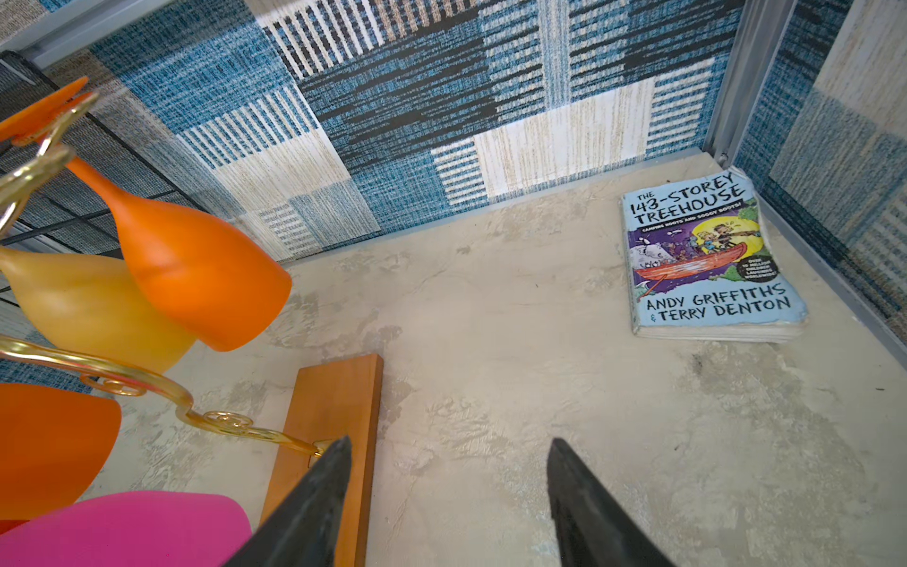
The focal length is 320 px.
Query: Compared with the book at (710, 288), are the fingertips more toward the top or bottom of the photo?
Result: bottom
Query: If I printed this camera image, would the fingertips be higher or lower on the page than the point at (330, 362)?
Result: lower
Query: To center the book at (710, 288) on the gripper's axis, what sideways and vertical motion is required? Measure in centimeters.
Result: right 26.3, down 6.3
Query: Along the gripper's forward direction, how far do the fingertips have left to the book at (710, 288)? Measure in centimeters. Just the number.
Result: 22.6
